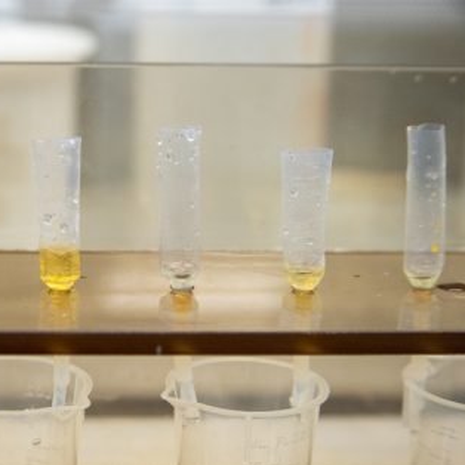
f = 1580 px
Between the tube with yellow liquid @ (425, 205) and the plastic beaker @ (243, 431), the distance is 93 mm.
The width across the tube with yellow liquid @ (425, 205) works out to 13 mm.
